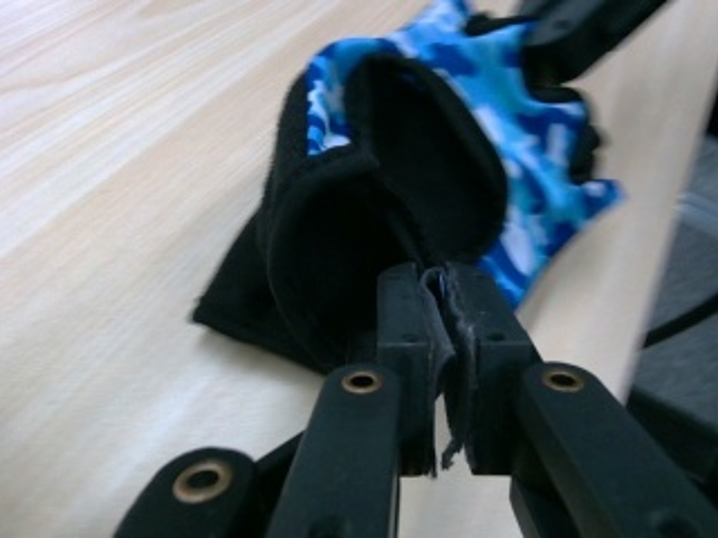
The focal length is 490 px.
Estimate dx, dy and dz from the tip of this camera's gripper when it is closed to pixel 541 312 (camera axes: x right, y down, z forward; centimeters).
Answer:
(4.6, 0.8, 5.3)

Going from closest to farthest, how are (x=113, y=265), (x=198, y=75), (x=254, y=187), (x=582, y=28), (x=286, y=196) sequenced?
(x=286, y=196), (x=582, y=28), (x=113, y=265), (x=254, y=187), (x=198, y=75)

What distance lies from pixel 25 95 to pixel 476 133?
18.9 centimetres

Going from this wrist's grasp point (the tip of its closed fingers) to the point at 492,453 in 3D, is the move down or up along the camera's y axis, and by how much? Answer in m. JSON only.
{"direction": "down", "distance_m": 0.020}

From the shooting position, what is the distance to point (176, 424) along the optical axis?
0.138m

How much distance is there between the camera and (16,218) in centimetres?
17.0

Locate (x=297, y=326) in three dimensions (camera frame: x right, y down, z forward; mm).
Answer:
(-12, 11, 95)

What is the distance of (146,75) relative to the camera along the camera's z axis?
214mm

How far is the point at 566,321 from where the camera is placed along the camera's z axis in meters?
0.165

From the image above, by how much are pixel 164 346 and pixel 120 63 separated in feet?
0.452

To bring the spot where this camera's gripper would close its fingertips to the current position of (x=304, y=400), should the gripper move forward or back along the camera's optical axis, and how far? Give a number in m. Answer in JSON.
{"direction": "forward", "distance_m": 0.032}

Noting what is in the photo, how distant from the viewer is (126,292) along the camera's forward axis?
15.9 cm

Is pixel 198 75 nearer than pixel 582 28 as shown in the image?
No

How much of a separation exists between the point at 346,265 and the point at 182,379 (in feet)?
0.253

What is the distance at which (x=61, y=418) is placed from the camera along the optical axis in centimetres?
13.7

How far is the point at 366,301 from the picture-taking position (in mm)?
99

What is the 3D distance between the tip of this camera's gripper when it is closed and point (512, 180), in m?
0.045

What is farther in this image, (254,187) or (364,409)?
(254,187)

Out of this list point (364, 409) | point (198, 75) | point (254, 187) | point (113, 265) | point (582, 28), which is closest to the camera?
point (364, 409)

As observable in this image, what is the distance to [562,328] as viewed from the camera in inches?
6.44

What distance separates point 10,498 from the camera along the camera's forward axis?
126 mm

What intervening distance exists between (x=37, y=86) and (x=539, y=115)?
19.6cm

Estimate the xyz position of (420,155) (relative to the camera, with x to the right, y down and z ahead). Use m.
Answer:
(0.014, -0.025, 0.108)

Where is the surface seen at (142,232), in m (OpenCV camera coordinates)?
(-0.074, -0.013, 0.172)

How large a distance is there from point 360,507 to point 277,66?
21.5cm

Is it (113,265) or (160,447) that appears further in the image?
(113,265)

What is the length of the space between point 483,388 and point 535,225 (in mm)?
79
